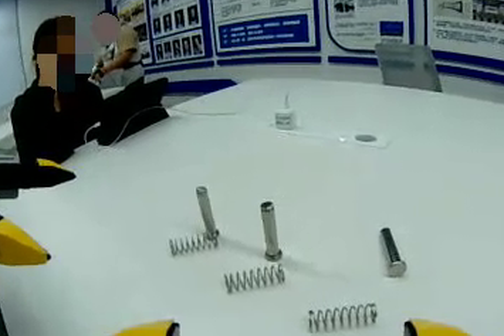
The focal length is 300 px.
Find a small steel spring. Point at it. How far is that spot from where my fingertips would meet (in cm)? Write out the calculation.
Where the fingertips would meet: at (302, 321), depth ≈ 12.5 cm
Small steel spring: at (261, 277), depth ≈ 25.1 cm
Forward = object depth - fingertip depth = 25.1 - 12.5 = 12.6 cm
Right of the fingertips ≈ -3.2 cm
Down from the fingertips ≈ 1.9 cm
Total distance = √(forward² + right² + down²) = √(12.6² + (-3.2)² + 1.9²) = 13.1 cm
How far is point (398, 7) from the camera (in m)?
1.77
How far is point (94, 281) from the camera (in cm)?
24.4
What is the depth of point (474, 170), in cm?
40.7
